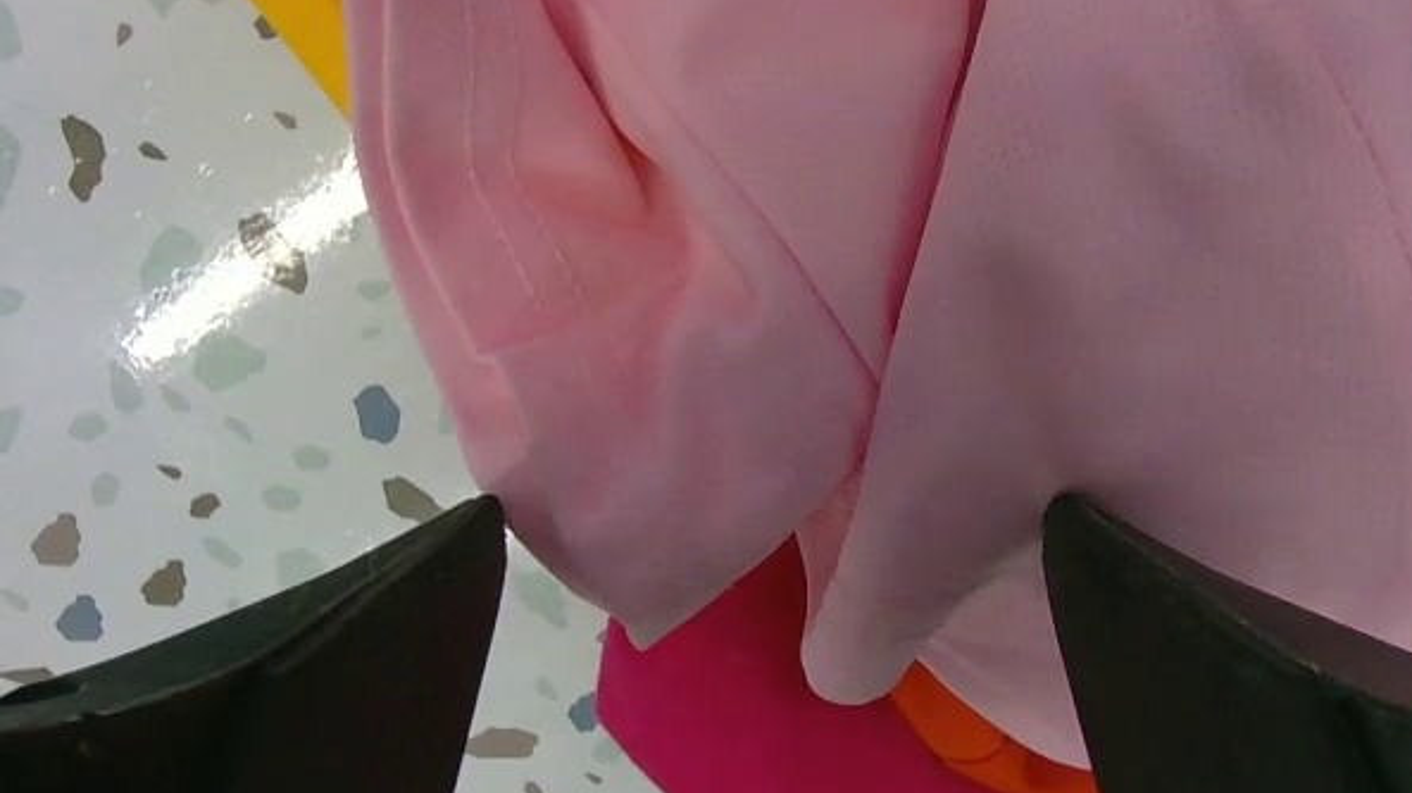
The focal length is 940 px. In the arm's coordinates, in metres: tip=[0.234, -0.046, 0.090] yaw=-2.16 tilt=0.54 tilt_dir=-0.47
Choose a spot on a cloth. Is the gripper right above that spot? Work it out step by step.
Cloth: at (860, 191)
Going straight down, the gripper lands at: (772, 522)
Offset right in the image ≈ 0.012 m
Offset up in the image ≈ 0.052 m
Image right, in the arm's axes = (cos(yaw), sin(yaw)) = (cos(-2.16), sin(-2.16)) = (-0.556, -0.831)
Image up, in the arm's axes = (-sin(yaw), cos(yaw)) = (0.831, -0.556)
Move = offset right · image right + offset up · image up = 0.012 · (-0.556, -0.831) + 0.052 · (0.831, -0.556) = (0.037, -0.039) m
Target = tip + move = (0.234, -0.046) + (0.037, -0.039) = (0.271, -0.085) m
Length of the move = √(0.037² + (-0.039)²) = 0.054 m
Lined up (within 0.02 m)? 0.054 ≥ 0.02, so no
